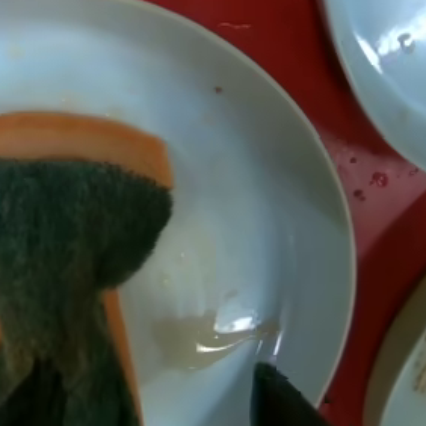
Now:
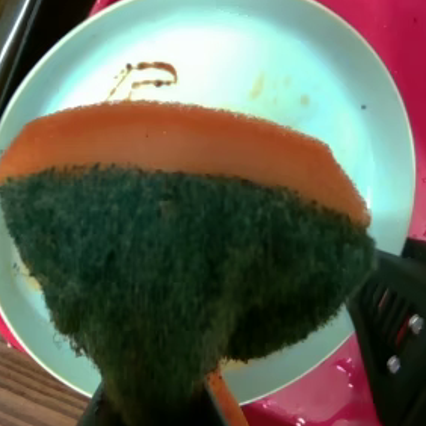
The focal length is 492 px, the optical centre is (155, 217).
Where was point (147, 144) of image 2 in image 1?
moved
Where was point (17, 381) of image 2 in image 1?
out of view
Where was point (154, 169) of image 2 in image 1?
moved
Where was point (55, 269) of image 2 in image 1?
on the gripper
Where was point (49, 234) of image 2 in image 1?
on the gripper
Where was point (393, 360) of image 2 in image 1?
moved
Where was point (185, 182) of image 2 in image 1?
moved
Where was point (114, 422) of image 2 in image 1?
on the gripper
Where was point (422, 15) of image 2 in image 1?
out of view
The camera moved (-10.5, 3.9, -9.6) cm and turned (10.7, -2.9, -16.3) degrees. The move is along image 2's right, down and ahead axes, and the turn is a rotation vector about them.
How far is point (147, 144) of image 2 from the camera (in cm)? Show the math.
Match in image 1: it moved, so can't triangulate
Depth by eye ≈ 6.5 cm
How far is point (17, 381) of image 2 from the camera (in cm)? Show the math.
Match in image 1: out of view, so can't triangulate
Depth by eye ≈ 24.2 cm
